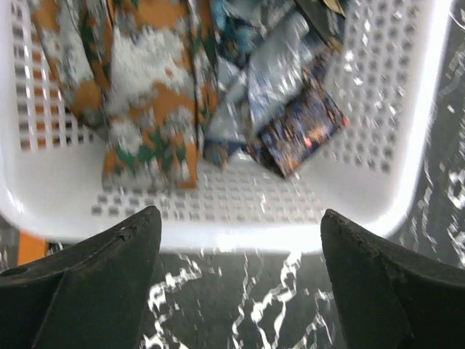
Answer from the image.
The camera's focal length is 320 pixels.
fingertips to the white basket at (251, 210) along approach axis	4.2 centimetres
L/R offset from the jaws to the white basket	0.7 centimetres right
